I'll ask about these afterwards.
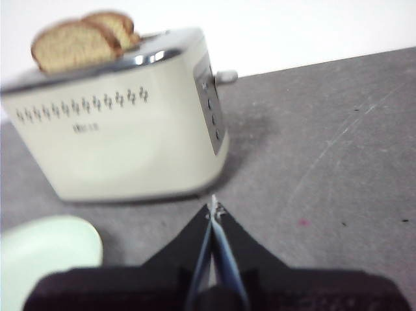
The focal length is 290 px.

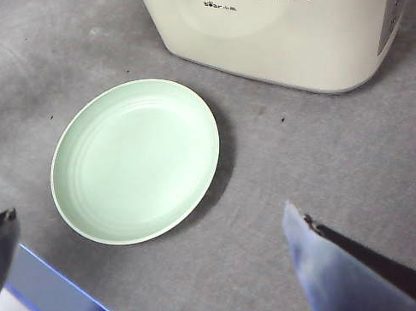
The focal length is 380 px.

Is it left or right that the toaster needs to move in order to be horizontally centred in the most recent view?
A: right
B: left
B
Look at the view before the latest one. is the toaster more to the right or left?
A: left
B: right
A
